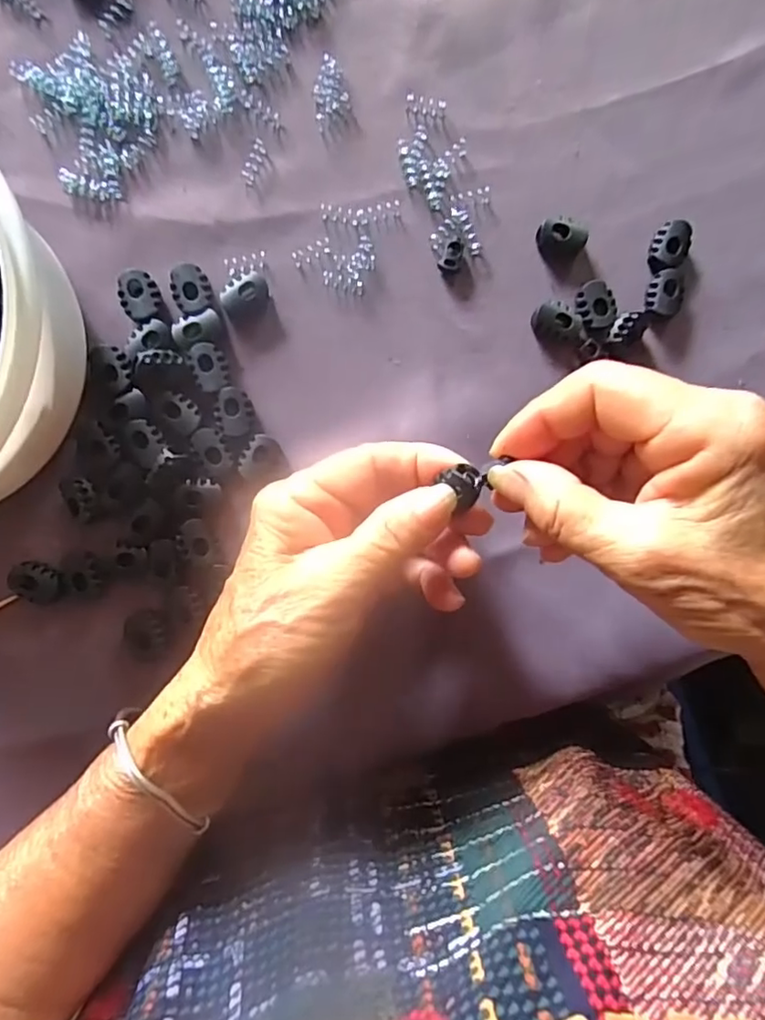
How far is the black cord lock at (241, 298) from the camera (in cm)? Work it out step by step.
Opposite edges: (221, 308), (268, 288)
Real size ≈ 2.3 cm
Size in pixels = √((268 - 221)² + (308 - 288)²) = 51 px
Focal length ≈ 580 px
Distance from the camera = focal length × real size / size in pixels = 580 × 2.3 / 51 = 26.2 cm
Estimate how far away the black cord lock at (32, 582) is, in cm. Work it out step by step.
Opposite edges: (7, 582), (64, 582)
Real size ≈ 2.5 cm
Size in pixels = 64 - 7 = 57 px
Distance from the camera = focal length × real size / size in pixels = 580 × 2.5 / 57 = 25.4 cm
